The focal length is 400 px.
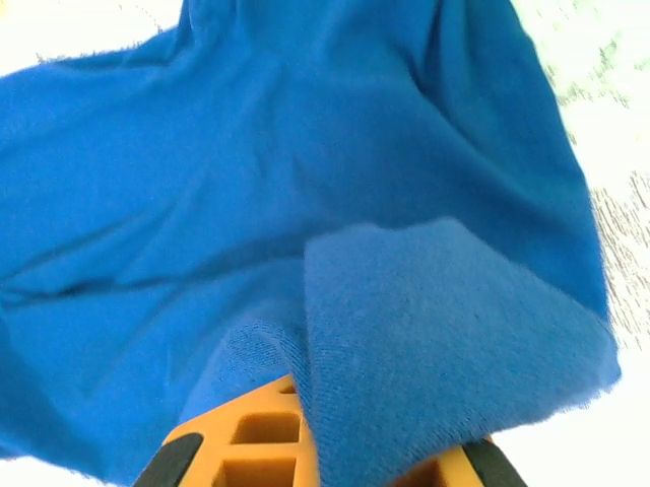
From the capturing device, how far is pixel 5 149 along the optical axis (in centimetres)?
31.5

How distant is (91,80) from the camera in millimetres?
267

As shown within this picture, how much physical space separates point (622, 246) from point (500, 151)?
68 millimetres

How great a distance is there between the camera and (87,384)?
29.4 cm

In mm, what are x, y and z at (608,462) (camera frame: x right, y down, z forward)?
(134, 104, 188)

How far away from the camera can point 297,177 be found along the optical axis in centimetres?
22.6

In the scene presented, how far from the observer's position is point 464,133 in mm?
190

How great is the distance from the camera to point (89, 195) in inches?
11.33

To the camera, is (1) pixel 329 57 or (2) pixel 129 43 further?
(2) pixel 129 43

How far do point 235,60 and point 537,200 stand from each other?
0.177 metres

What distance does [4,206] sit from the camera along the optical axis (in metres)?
0.323

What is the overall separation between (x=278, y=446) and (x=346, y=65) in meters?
0.191

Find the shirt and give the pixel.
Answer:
(253, 183)

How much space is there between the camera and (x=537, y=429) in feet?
0.651

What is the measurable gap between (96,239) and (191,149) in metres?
0.105

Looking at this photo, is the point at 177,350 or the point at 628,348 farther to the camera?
the point at 177,350

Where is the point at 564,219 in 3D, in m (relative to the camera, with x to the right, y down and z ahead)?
(0.106, -0.010, 0.176)

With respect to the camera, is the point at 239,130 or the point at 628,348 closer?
the point at 628,348
